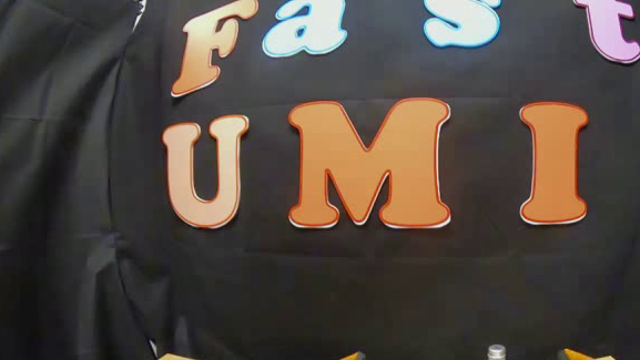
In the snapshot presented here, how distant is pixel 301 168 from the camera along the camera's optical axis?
826 mm

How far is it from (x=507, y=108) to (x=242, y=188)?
64.6cm

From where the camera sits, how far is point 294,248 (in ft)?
2.731

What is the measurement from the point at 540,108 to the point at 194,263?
0.976 m

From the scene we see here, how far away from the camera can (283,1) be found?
902 millimetres

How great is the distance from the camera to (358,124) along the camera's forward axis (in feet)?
2.580

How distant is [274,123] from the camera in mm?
860

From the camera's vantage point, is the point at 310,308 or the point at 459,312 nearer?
the point at 459,312

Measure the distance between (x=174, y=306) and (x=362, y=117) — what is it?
0.852m

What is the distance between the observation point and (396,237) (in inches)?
29.55

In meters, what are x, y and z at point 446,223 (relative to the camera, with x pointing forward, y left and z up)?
(0.712, -0.259, -0.103)

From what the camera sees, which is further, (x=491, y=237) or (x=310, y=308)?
(x=310, y=308)

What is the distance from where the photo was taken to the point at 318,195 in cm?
80.9

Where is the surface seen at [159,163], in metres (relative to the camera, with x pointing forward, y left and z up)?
(1.003, 0.489, 0.064)

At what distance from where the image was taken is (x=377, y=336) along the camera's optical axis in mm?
755

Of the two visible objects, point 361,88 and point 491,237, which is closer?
point 491,237

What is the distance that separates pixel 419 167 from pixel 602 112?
44.8 centimetres

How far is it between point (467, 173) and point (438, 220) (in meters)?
0.130

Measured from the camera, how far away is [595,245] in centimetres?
60.2

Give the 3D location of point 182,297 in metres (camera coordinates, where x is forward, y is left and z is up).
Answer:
(0.986, 0.442, -0.367)

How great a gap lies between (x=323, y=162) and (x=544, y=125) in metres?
0.490
